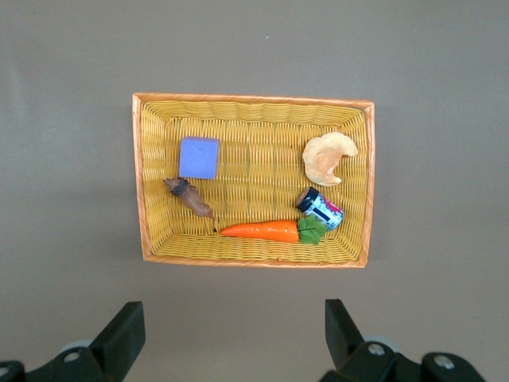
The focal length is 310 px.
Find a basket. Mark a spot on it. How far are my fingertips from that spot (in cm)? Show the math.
Where the fingertips would meet: at (236, 304), depth ~ 16.4 cm
Basket: at (264, 133), depth ~ 55.1 cm
Ahead = object depth - fingertip depth = 55.1 - 16.4 = 38.7 cm
Right of the fingertips ~ 2.5 cm
Down from the fingertips ~ -16.5 cm
Distance = sqrt(ahead**2 + right**2 + down**2) = sqrt(38.7**2 + 2.5**2 + (-16.5)**2) = 42.1 cm
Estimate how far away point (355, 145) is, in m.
0.511
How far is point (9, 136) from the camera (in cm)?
55.8
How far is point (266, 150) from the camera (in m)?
0.556
